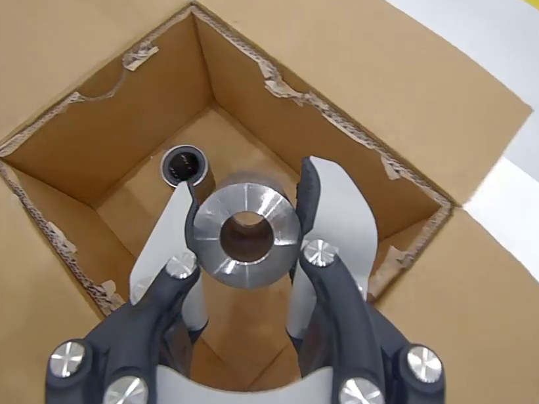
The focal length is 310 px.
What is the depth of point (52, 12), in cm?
27.9
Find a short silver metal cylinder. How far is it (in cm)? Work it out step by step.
Location: (246, 230)
Opposite edges: (210, 196), (287, 273)
Size in pixels = sqrt((287 - 210)^2 + (273 - 196)^2) = 109 px
True size: about 3.5 cm
Depth = focal length * true size / size in pixels = 310 * 3.5 / 109 = 10.0 cm
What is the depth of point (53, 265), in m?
0.22
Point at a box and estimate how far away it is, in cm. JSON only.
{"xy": [83, 64], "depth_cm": 27.9}
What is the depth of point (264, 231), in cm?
10.5
